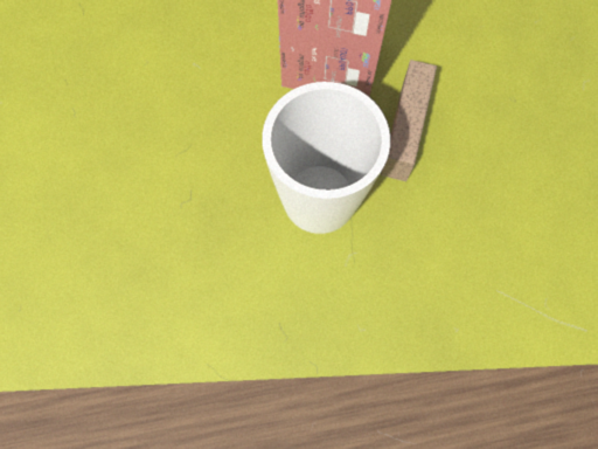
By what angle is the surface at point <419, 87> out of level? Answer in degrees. 0
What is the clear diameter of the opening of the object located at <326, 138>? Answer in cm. 5
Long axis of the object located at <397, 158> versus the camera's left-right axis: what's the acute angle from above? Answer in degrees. 75
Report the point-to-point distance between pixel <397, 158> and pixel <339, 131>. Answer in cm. 4
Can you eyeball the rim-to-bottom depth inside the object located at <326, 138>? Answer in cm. 8
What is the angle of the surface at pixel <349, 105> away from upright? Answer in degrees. 4
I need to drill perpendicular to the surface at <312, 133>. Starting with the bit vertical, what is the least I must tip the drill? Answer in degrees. 84
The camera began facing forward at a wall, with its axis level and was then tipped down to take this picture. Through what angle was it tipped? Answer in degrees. 72
